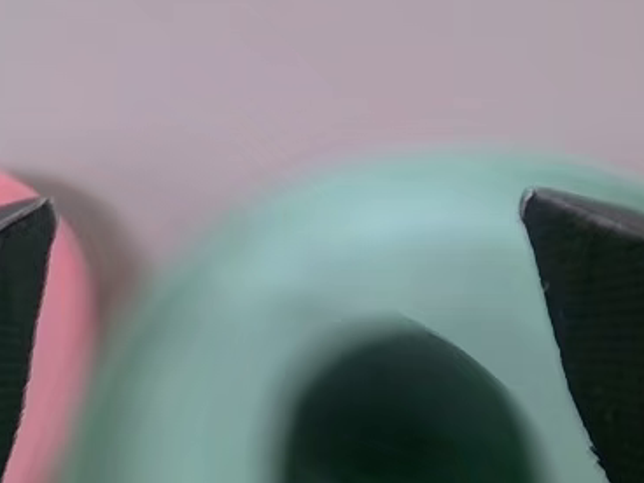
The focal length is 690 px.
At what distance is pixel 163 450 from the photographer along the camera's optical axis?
18.0 cm

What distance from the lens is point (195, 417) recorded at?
18.6cm

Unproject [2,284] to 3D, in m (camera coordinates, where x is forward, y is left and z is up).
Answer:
(0.077, 0.037, -0.005)

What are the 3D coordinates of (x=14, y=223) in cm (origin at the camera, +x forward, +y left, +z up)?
(8.2, 3.8, 0.2)

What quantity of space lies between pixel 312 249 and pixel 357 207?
20mm

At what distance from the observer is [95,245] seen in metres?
0.226

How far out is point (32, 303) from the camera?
0.293ft

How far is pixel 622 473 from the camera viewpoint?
0.086 meters

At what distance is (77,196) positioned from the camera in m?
0.247

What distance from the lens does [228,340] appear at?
199 millimetres

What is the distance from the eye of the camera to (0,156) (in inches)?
10.68

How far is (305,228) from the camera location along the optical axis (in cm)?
21.5

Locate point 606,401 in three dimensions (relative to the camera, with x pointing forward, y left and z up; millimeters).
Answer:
(88, -33, -19)
